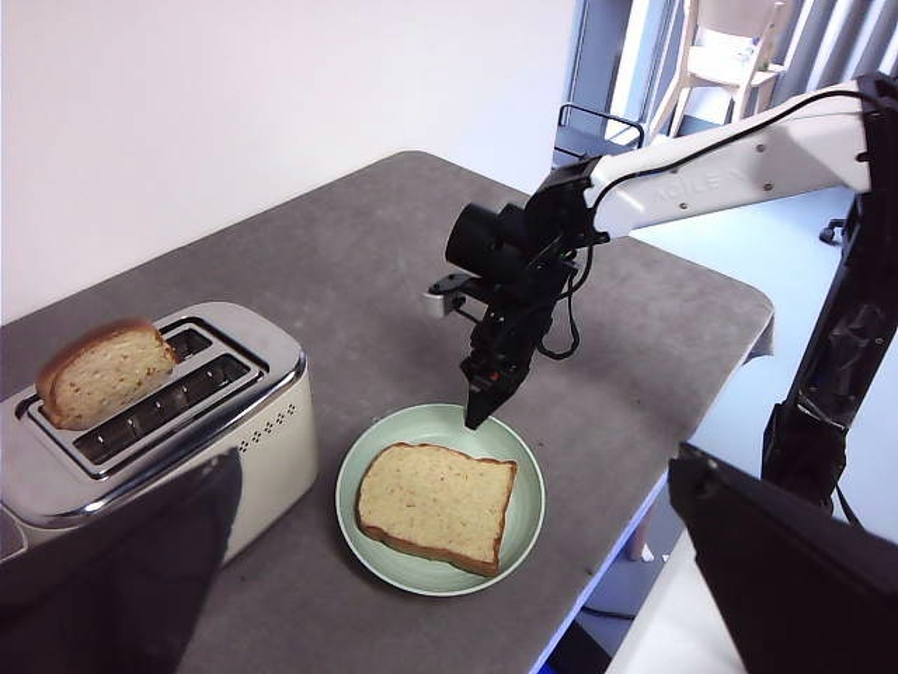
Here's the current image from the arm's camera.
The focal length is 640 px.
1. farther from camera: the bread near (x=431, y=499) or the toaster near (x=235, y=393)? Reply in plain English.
The bread, I'd say.
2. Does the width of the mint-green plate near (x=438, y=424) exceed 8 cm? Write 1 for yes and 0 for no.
1
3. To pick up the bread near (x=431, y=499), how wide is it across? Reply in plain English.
Close to 14.9 cm.
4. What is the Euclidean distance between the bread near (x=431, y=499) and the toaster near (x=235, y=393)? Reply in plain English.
~23.2 cm
